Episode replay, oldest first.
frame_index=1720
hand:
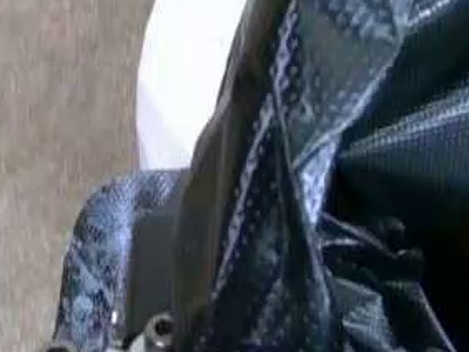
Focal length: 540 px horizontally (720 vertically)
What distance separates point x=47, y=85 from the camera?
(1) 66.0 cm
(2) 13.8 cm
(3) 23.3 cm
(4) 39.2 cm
(4) 39.2 cm
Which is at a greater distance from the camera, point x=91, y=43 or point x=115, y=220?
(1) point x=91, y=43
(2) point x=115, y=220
(1) point x=91, y=43
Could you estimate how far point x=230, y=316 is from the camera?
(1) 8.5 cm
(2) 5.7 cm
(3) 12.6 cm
(1) 8.5 cm
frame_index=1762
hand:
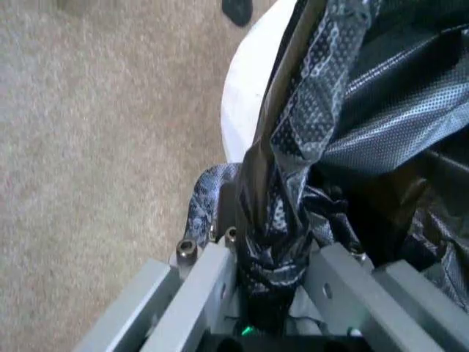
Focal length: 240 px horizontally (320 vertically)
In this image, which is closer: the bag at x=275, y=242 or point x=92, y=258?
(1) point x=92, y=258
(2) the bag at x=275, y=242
(2) the bag at x=275, y=242
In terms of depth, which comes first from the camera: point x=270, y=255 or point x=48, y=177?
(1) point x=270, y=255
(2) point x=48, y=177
(1) point x=270, y=255
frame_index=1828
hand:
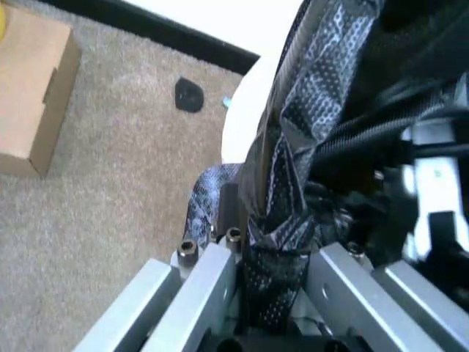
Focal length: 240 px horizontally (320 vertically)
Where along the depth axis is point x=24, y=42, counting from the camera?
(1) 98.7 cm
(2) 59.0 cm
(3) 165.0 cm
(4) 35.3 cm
(4) 35.3 cm
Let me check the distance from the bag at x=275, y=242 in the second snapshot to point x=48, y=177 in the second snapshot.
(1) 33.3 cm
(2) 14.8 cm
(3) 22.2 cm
(1) 33.3 cm
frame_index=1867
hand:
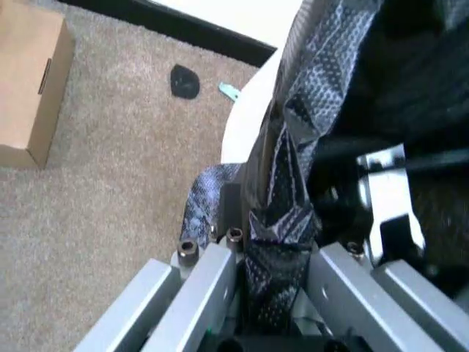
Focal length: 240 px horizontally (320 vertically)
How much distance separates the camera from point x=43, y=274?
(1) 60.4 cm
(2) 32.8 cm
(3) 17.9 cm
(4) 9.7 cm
(2) 32.8 cm
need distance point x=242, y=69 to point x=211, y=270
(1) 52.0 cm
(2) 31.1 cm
(1) 52.0 cm
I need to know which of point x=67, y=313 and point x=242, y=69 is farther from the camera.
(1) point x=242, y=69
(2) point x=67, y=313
(1) point x=242, y=69
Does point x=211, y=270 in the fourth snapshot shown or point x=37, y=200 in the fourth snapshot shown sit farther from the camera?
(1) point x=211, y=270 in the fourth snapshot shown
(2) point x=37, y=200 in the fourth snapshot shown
(2) point x=37, y=200 in the fourth snapshot shown
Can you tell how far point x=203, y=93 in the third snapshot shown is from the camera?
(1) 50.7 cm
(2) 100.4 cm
(1) 50.7 cm
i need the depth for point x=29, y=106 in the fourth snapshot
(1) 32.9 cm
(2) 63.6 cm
(1) 32.9 cm
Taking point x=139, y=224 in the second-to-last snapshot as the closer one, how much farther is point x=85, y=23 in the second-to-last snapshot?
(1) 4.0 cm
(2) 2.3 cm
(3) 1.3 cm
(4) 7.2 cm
(4) 7.2 cm
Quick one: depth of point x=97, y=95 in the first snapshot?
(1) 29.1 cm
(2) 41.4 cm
(2) 41.4 cm
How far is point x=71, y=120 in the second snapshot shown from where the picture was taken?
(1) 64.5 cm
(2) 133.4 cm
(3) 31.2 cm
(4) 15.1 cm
(3) 31.2 cm
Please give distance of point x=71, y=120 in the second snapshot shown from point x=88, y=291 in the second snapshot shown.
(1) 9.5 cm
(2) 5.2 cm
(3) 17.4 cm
(3) 17.4 cm
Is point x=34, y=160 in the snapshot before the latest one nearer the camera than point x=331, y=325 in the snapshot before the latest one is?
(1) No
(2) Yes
(1) No
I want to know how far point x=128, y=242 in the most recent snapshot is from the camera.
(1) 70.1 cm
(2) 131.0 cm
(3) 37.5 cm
(3) 37.5 cm
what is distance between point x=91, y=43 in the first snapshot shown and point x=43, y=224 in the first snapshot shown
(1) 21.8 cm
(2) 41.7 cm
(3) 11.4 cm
(3) 11.4 cm
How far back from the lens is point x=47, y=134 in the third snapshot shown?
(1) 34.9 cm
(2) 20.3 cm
(1) 34.9 cm
